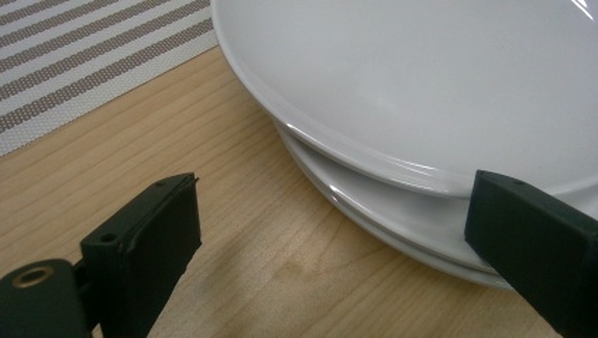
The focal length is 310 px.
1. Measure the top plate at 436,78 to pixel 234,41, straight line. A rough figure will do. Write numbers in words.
nine centimetres
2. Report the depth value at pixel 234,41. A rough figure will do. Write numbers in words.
twelve centimetres
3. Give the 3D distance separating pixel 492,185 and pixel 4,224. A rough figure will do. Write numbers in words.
eighteen centimetres
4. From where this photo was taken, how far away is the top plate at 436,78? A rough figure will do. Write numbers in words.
fourteen centimetres
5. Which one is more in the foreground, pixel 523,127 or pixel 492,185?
pixel 492,185
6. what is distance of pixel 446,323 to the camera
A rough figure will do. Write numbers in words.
ten centimetres
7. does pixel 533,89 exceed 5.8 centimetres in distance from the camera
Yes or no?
yes
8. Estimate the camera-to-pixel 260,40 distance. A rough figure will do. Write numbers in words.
thirteen centimetres
